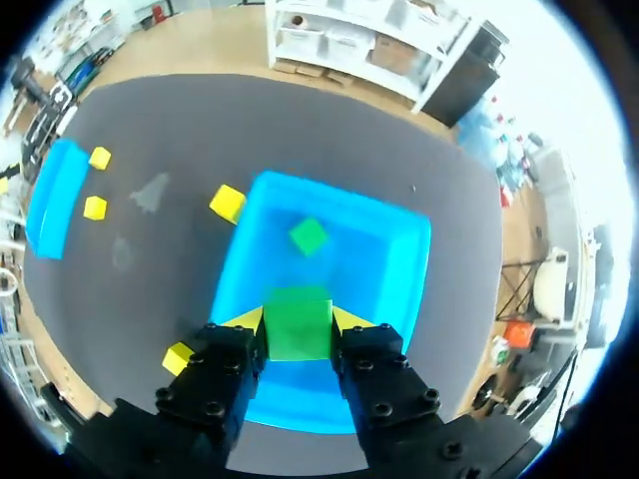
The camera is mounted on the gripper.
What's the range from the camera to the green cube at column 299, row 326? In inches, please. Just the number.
3.8
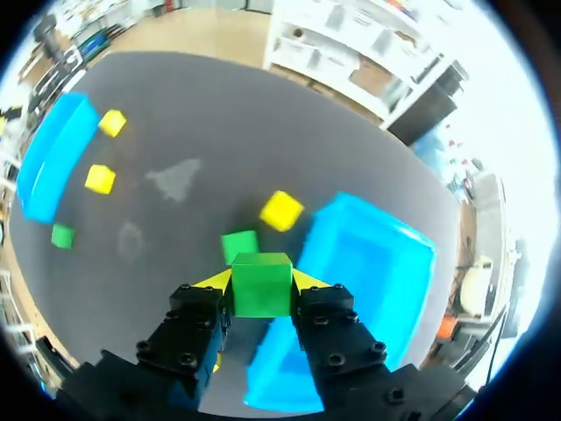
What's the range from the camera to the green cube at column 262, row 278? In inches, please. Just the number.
3.7
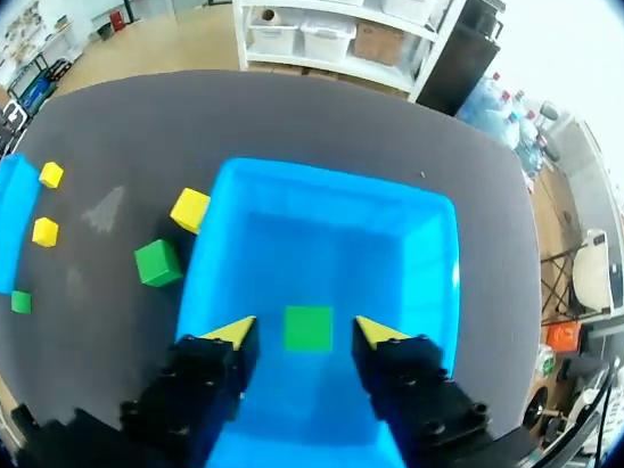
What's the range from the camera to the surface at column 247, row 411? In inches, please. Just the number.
6.1
